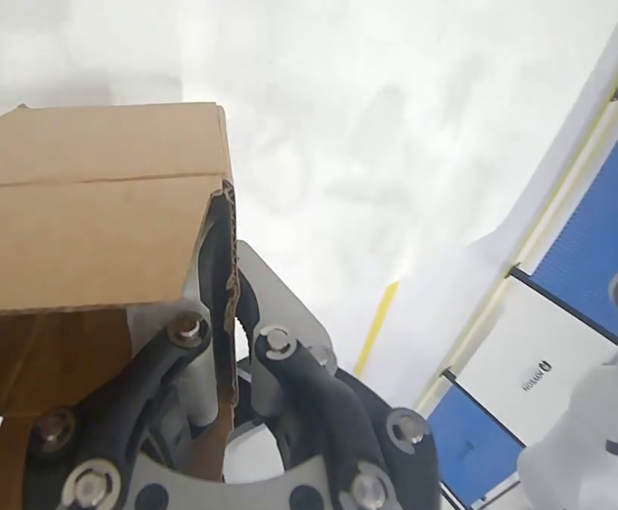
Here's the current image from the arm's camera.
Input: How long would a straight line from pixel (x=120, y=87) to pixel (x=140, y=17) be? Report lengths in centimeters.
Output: Looks like 3.1 centimeters.
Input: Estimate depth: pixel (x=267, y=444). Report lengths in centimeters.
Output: Pixel (x=267, y=444) sits about 48.0 centimeters away.
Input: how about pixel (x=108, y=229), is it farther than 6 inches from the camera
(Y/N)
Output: N
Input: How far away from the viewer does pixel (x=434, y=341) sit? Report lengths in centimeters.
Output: Roughly 323.8 centimeters from the viewpoint.
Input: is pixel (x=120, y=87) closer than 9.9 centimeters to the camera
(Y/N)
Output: N
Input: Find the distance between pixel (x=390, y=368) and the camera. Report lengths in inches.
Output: Maybe 119.0 inches.
